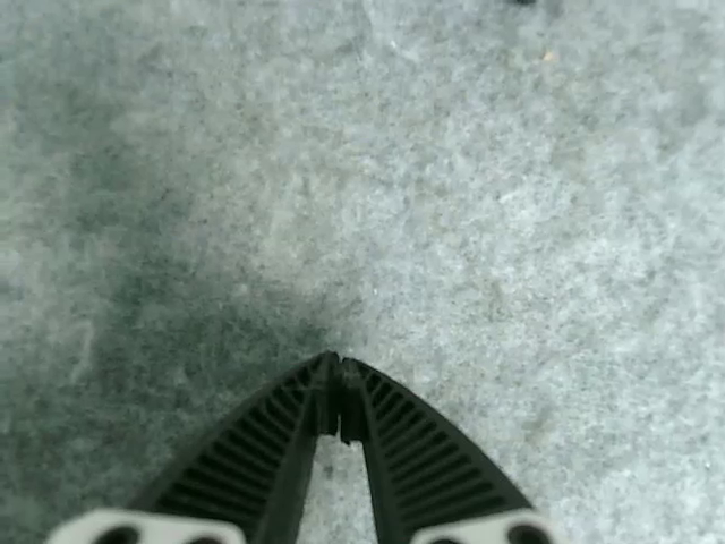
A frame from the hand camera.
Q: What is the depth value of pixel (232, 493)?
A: ~82 millimetres.
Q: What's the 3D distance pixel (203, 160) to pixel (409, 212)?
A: ~57 millimetres.
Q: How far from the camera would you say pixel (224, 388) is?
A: ~129 millimetres.
